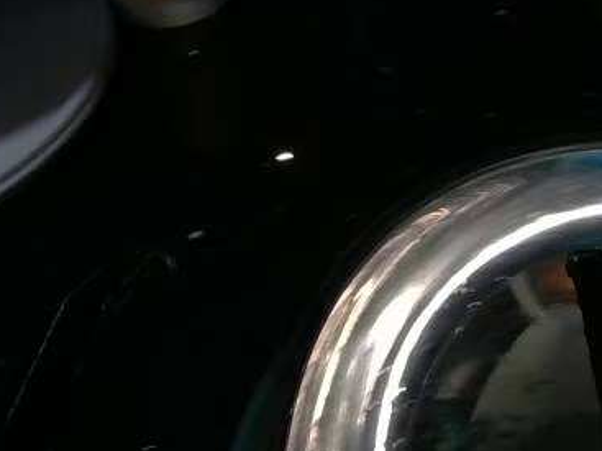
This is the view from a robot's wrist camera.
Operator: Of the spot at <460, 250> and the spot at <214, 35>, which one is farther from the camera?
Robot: spot at <214, 35>
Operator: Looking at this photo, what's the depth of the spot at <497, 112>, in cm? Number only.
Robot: 30
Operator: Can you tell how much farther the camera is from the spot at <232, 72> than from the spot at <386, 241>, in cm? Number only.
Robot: 16
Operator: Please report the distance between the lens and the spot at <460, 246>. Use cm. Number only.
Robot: 17
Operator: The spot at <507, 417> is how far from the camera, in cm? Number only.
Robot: 16
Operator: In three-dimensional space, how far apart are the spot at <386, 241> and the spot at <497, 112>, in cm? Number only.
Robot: 16
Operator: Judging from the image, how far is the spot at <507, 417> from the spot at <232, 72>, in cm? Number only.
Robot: 23
